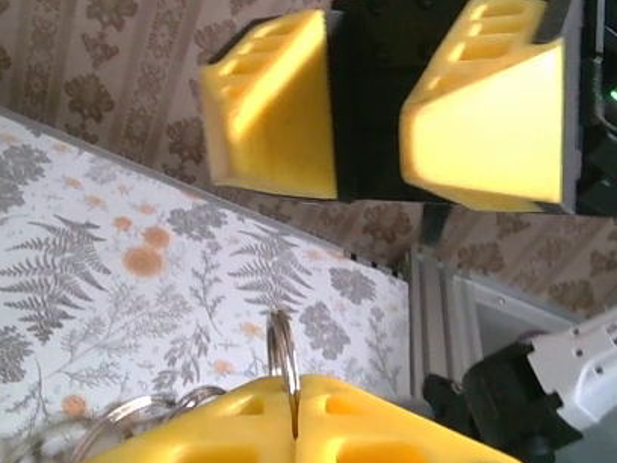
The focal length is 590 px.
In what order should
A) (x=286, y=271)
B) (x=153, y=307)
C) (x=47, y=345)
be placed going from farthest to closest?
(x=286, y=271) > (x=153, y=307) > (x=47, y=345)

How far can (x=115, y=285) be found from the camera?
0.573 m

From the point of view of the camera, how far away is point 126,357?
521 millimetres

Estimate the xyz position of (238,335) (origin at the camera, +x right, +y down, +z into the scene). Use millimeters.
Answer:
(-70, 102, 589)

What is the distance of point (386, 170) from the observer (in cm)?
19.7

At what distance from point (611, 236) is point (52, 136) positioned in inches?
27.88

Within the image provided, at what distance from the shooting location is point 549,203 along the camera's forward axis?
4.94 inches

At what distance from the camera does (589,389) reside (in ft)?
1.480

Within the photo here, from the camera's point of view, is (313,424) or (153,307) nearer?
(313,424)

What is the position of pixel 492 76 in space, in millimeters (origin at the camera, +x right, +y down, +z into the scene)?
(35, -30, 113)

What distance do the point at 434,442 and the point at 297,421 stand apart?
0.056 feet

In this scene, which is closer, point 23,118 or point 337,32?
point 337,32

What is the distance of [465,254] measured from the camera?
811 millimetres

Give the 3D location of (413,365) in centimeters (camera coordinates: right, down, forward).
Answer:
(11.3, 14.4, 65.5)

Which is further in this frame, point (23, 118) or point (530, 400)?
point (23, 118)

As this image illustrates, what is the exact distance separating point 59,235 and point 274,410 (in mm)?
566

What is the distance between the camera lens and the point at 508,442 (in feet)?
1.551

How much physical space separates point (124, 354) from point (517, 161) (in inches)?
18.45

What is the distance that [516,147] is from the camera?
119 millimetres

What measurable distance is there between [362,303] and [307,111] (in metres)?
0.548

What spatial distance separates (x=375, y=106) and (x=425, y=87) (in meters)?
0.077

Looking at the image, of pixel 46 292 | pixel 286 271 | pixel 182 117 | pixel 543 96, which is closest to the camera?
pixel 543 96

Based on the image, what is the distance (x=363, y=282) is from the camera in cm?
72.4
